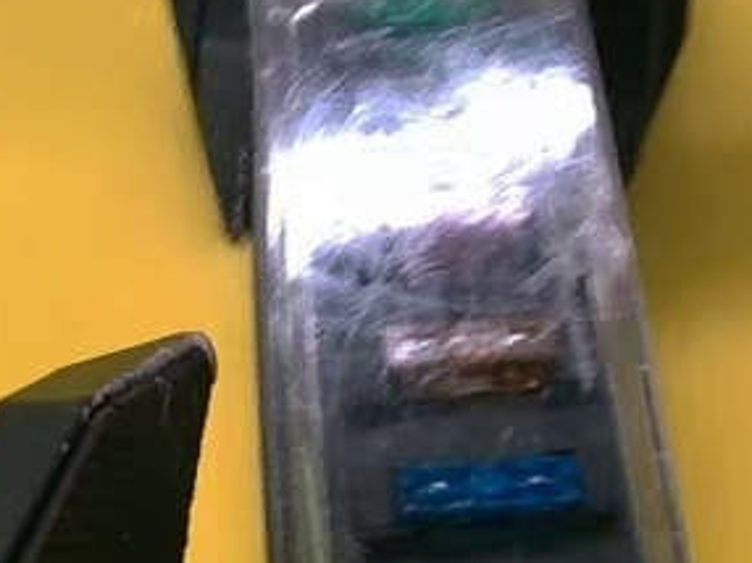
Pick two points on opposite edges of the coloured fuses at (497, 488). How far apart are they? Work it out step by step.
Real size: about 2.1 cm
Edge pixels: (397, 499), (583, 480)
Apparent size = sqrt((583 - 397)^2 + (499 - 480)^2) = 187 px
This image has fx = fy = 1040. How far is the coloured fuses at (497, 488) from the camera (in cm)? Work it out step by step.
Depth = focal length * real size / apparent size = 1040 * 2.1 / 187 = 11.7 cm
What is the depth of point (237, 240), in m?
0.160
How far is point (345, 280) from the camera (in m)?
0.122
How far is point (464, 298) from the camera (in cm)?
12.1
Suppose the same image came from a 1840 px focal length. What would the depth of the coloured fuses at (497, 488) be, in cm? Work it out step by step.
Depth = focal length * real size / apparent size = 1840 * 2.1 / 187 = 20.7 cm
